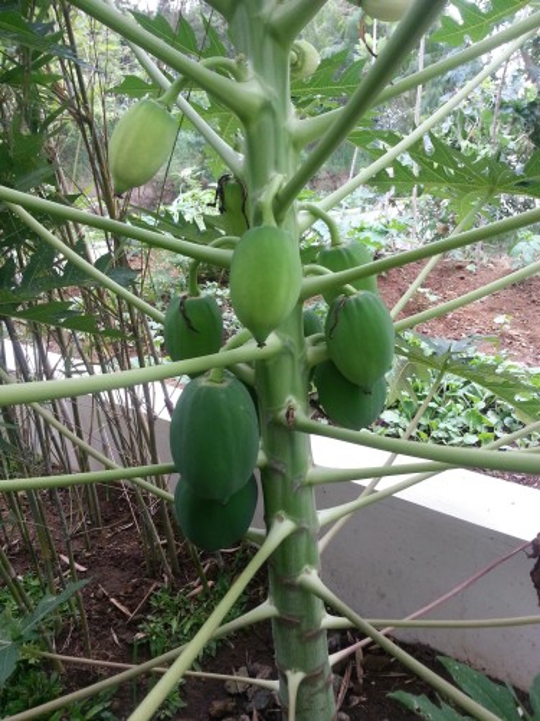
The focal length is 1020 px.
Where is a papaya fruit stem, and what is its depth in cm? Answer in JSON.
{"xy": [270, 199], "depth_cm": 120.3}
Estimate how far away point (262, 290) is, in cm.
111.3
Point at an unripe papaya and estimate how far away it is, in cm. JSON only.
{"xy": [215, 436], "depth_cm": 125.1}
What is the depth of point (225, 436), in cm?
125.0
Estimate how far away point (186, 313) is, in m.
1.38
